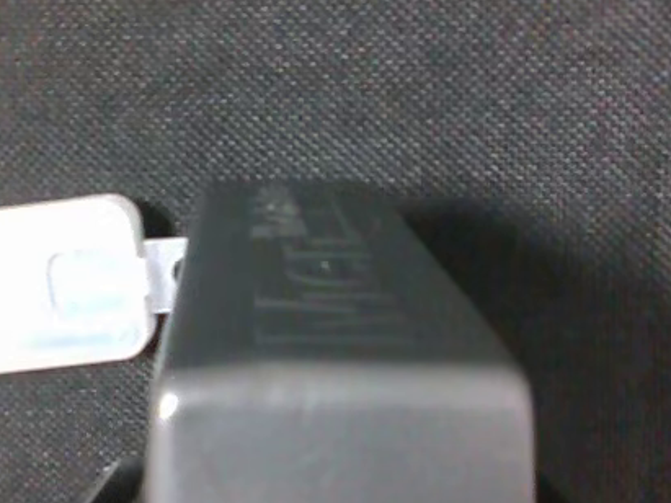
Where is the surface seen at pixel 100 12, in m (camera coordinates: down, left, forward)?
(-0.053, 0.052, 0.217)

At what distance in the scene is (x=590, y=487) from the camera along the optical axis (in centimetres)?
23.2

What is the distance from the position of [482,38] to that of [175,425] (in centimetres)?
14.9

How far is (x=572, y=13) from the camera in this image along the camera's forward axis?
216 mm

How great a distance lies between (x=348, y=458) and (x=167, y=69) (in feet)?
0.477

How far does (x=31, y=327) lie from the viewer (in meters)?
0.214

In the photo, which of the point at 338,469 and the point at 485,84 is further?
the point at 485,84

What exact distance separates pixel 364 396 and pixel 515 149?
0.453 feet

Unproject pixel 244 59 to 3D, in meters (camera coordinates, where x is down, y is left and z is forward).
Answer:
(-0.042, 0.020, 0.218)

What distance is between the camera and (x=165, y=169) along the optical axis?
222 millimetres

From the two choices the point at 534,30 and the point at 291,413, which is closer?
the point at 291,413

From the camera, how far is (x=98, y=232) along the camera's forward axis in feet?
0.692

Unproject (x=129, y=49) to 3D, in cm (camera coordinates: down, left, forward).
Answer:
(-4.5, 4.6, 21.8)

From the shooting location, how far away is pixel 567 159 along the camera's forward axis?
8.68 inches

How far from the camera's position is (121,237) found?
211 millimetres

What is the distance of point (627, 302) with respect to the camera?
0.225m

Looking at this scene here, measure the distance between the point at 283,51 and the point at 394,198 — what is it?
0.134 ft

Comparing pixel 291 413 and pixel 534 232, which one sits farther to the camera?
pixel 534 232

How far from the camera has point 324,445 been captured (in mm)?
92

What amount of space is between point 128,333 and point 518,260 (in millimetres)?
89
